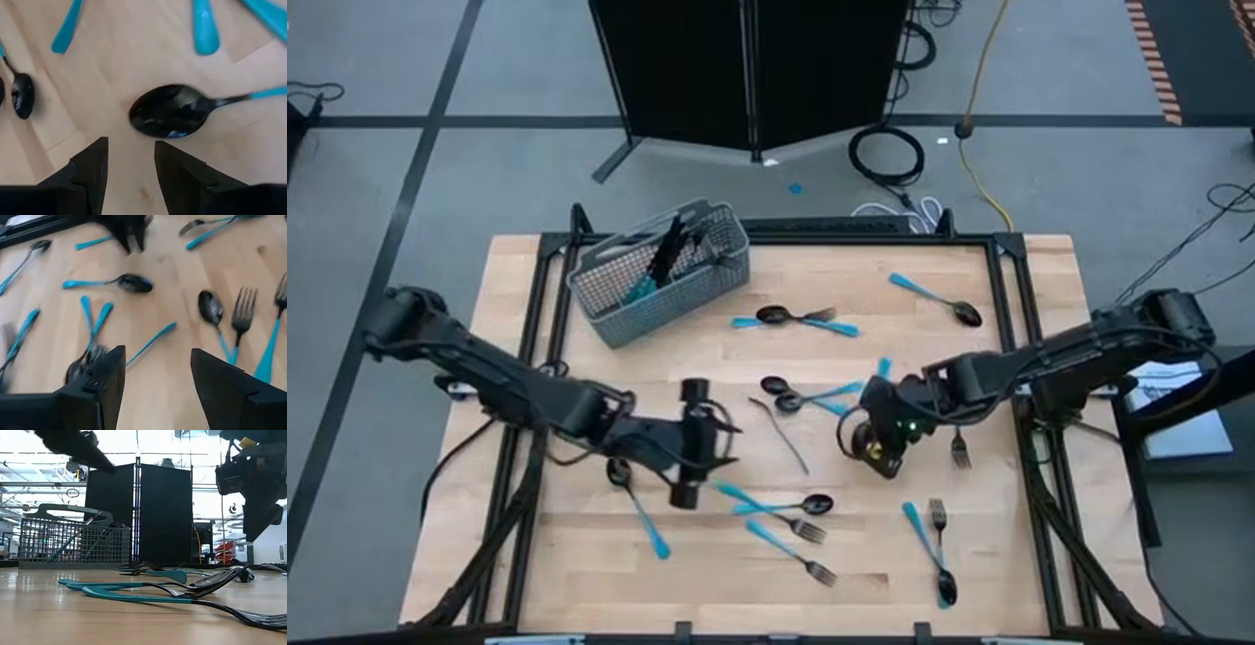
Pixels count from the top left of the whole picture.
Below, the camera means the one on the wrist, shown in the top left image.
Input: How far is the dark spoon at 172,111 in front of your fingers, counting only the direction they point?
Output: about 4.6 cm
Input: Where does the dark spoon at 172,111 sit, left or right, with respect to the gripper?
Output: right
